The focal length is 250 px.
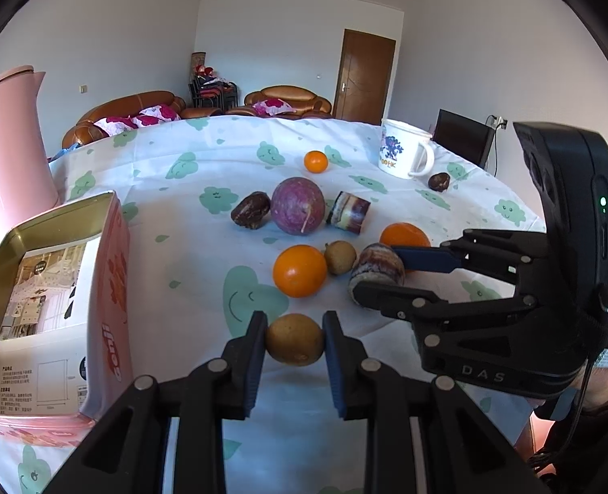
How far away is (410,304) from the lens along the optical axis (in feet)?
0.391

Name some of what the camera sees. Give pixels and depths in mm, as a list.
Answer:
- open tin [111, 271]: 124 mm
- large purple fruit [298, 206]: 197 mm
- tablecloth [189, 241]: 199 mm
- small brown fruit [293, 338]: 100 mm

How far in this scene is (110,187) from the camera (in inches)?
10.53

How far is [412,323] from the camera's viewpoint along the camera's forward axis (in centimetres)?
11.3

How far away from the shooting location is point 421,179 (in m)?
0.436

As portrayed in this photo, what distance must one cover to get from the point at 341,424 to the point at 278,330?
6.2 cm

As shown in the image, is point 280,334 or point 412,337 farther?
point 412,337

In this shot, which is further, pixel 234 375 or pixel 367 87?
pixel 367 87

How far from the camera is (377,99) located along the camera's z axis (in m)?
3.638

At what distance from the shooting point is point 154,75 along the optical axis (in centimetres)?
238.4

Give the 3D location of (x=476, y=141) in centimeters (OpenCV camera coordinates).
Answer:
(112.1, -69.0, 120.6)

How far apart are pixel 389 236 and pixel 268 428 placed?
165 millimetres

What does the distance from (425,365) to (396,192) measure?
0.306 metres

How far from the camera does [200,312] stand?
14.6cm

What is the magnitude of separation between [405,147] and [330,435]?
42.3cm

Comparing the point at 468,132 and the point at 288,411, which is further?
the point at 468,132

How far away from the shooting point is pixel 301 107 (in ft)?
10.719

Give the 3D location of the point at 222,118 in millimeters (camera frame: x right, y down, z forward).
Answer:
(-141, -228, 378)
